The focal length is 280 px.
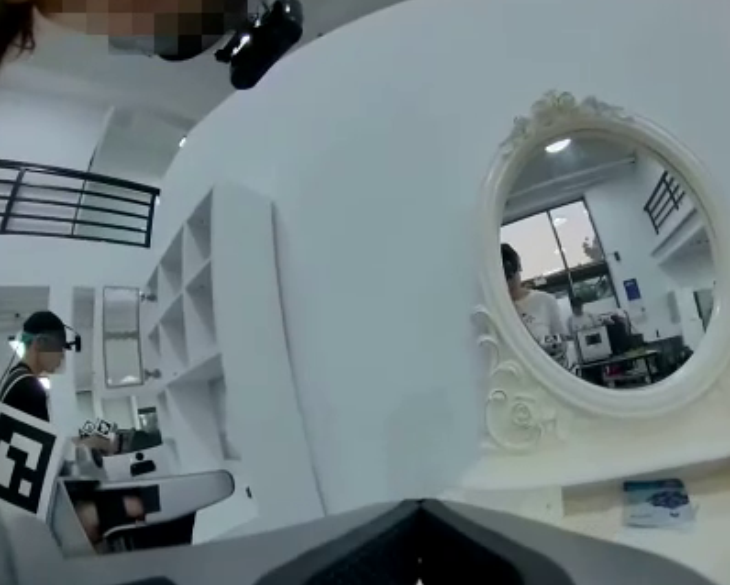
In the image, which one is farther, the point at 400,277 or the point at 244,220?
the point at 244,220

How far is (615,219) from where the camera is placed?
447 millimetres

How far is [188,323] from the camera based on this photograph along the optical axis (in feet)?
3.403

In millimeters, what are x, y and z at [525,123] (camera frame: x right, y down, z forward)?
(332, -396, 537)

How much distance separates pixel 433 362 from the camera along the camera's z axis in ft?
2.116

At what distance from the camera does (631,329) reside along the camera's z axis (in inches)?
15.31

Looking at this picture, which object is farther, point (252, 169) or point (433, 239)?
point (252, 169)

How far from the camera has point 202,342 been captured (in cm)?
104.8

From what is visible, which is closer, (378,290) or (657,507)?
(657,507)

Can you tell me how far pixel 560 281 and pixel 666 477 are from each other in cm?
45.1

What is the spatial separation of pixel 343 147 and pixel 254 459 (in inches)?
41.52

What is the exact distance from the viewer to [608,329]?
417 mm

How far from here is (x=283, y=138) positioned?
4.111 feet

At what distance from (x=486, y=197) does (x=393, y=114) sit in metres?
0.486

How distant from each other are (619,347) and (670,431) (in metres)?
0.194

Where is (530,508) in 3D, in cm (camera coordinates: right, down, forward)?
(26.7, 34.8, 31.1)

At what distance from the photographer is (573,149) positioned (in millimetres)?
515

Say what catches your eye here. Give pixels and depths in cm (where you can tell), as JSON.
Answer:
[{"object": "small blue-and-white box", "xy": [657, 501], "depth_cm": 20.5}, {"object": "oval mirror", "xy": [613, 279]}]
